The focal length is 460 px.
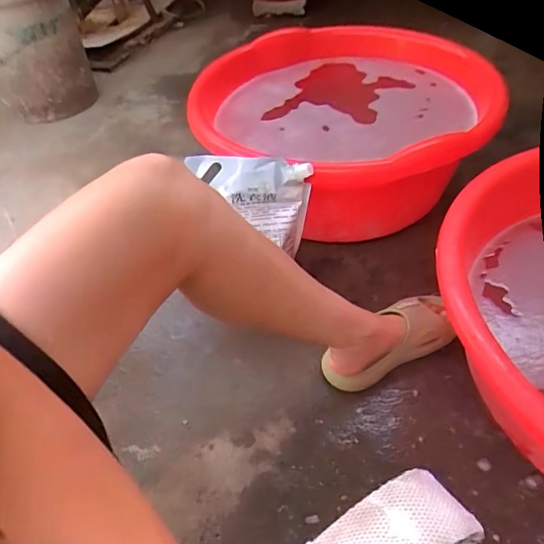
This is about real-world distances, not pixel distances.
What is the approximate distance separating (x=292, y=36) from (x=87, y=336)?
0.973 meters

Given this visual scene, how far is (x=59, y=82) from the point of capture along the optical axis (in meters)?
1.337

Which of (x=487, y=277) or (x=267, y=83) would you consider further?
(x=267, y=83)

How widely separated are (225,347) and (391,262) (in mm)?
338

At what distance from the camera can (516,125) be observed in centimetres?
109.0

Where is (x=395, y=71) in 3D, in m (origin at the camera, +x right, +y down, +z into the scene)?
(0.273, -0.444, 1.020)

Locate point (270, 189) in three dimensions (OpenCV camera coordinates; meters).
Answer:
(-0.002, -0.124, 0.691)

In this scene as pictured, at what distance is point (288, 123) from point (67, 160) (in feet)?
2.336

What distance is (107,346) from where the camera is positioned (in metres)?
0.372

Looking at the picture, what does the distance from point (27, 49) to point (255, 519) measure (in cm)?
132.6

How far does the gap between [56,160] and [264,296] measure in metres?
1.037

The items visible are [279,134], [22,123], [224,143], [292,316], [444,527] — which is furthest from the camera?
[22,123]

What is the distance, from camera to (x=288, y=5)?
1906 millimetres

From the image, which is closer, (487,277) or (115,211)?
(115,211)

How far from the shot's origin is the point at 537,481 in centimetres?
57.5

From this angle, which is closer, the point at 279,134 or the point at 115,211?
the point at 115,211

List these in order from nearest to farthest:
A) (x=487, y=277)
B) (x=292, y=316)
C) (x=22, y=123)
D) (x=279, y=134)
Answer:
1. (x=292, y=316)
2. (x=487, y=277)
3. (x=279, y=134)
4. (x=22, y=123)

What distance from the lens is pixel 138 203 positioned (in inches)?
14.58

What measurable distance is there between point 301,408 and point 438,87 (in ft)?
2.389

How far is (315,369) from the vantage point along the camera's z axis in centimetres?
69.5

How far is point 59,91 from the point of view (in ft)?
4.300

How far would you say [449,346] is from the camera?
0.713m

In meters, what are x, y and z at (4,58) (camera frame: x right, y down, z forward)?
(-0.762, -0.608, 1.307)
